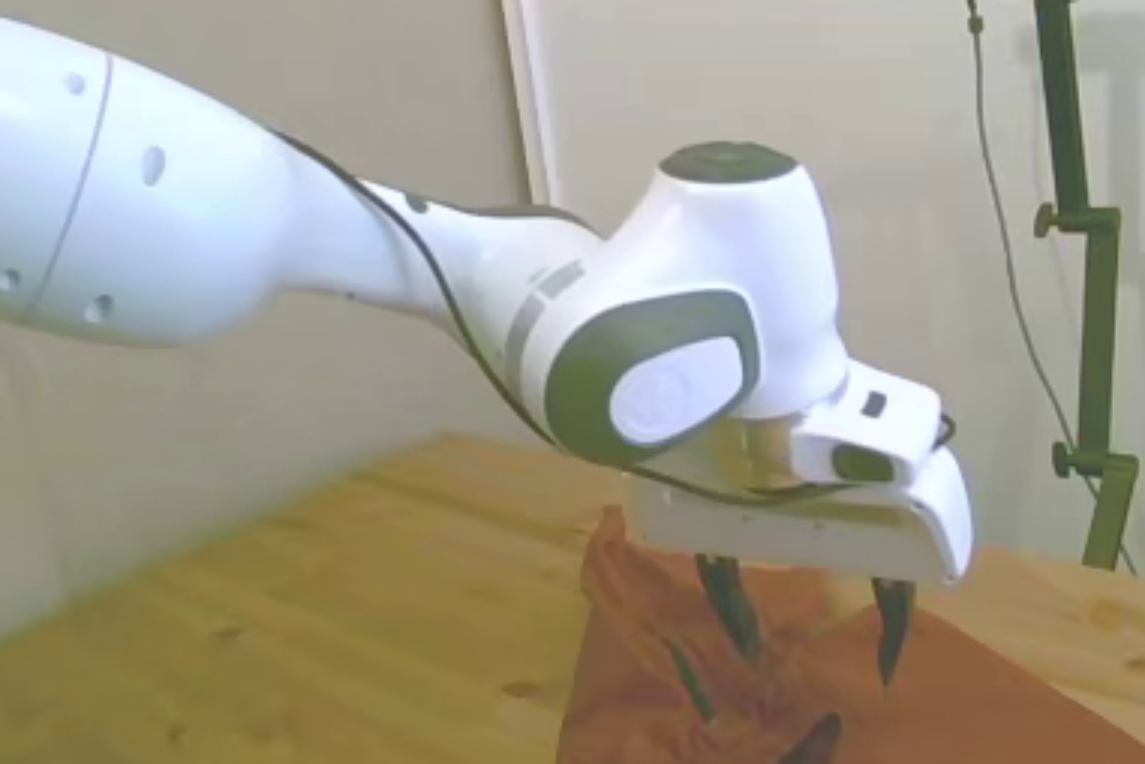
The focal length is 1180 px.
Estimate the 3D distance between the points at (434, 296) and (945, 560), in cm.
31.0
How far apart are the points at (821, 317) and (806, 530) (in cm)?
14.5
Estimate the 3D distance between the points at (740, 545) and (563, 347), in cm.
21.9
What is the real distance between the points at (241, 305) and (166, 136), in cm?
7.3
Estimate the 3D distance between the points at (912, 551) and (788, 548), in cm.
7.3
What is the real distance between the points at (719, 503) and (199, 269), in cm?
35.6
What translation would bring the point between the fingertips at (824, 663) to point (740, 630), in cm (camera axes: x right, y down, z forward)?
-5.3, -2.1, 0.1
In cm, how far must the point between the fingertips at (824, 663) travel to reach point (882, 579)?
10.2
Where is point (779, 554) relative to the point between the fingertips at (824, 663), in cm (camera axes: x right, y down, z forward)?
-3.6, -8.0, -5.6
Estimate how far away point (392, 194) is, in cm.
59.9
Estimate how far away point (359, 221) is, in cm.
58.2
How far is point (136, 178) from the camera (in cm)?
42.1
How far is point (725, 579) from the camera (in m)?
0.732
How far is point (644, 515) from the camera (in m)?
0.723
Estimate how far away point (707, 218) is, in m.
0.564
